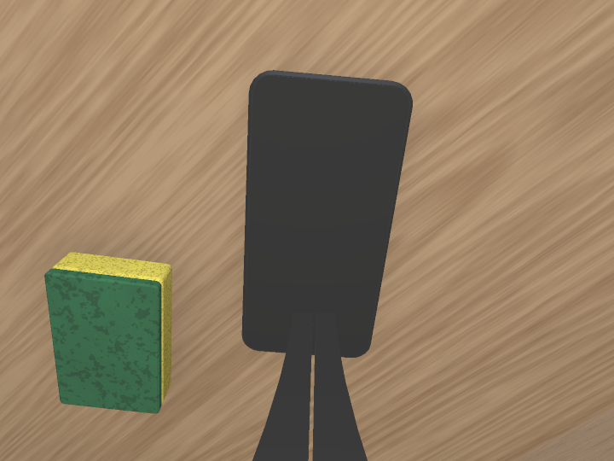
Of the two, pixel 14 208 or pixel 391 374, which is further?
pixel 391 374

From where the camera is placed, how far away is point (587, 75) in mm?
201

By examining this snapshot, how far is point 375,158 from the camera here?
0.689 feet

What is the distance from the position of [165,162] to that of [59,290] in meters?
0.085

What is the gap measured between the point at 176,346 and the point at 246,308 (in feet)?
0.190

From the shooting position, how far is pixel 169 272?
0.237 m

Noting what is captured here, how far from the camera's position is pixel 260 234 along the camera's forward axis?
8.93 inches

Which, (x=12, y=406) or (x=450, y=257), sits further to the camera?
(x=12, y=406)

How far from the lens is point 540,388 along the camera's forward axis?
27.7 centimetres

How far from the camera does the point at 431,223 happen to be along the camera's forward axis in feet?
0.761

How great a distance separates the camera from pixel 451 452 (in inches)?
11.84

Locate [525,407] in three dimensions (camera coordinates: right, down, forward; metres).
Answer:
(0.144, 0.117, 0.284)

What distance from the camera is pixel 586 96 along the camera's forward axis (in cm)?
20.5

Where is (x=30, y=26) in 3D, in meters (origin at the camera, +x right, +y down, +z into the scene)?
(-0.126, -0.093, 0.196)

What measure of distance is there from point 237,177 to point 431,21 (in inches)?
4.60

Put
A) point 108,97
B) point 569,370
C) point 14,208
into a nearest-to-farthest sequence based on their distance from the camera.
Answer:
1. point 108,97
2. point 14,208
3. point 569,370

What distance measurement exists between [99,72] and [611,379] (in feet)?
1.130
